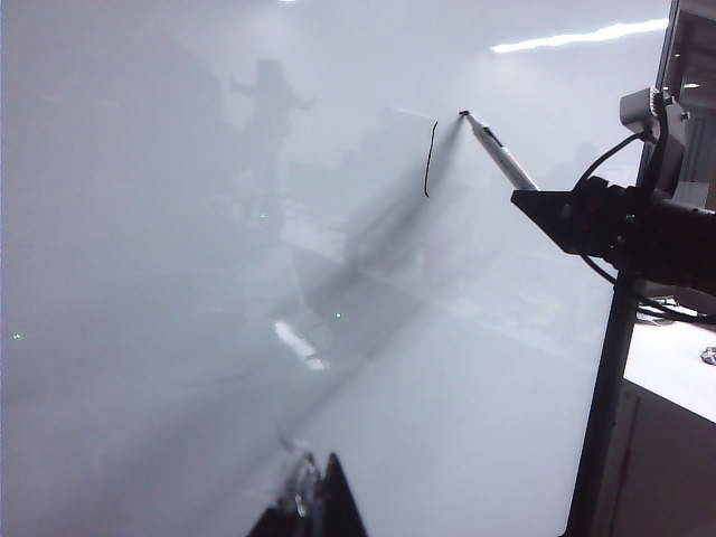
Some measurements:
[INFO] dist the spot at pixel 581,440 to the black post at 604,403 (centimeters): 6.2
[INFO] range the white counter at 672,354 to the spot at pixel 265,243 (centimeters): 130.7
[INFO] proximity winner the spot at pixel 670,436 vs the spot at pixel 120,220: spot at pixel 120,220
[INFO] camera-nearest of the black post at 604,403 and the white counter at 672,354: black post
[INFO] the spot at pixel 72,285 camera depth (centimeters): 30.8
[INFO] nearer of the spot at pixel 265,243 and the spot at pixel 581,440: spot at pixel 265,243
